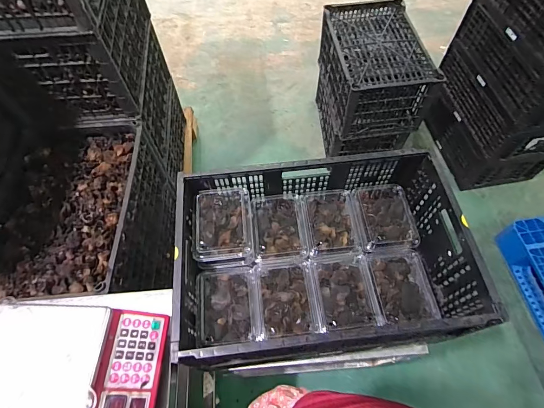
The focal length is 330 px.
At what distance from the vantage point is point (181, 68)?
81.47 inches

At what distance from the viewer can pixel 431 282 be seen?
782 mm

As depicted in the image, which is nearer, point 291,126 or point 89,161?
point 89,161

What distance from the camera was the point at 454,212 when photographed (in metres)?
0.667

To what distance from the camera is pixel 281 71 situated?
2024 millimetres

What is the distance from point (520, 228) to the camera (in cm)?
137.2

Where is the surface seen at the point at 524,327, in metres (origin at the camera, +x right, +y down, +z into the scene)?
(0.986, 0.482, 1.295)

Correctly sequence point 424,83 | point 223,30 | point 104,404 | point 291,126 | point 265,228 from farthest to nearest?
point 223,30
point 291,126
point 424,83
point 265,228
point 104,404

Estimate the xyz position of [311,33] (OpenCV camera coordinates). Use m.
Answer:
(0.268, -1.155, 2.242)

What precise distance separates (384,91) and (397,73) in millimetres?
80

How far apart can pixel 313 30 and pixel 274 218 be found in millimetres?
1903

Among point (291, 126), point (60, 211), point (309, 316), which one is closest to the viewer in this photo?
point (309, 316)

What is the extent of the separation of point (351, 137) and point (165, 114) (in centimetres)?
80.2

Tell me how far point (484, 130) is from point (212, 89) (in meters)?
1.474

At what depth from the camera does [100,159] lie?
100.0cm

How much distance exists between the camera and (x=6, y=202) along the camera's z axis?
36.41 inches

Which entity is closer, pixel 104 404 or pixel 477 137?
pixel 104 404

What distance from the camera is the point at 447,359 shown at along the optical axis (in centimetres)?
124.6

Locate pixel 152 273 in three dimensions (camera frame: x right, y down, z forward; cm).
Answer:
(-37.9, 22.2, 105.7)

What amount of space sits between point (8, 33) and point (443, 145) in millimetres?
1749

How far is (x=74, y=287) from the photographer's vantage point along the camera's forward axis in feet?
2.657

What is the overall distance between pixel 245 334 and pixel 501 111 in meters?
1.322
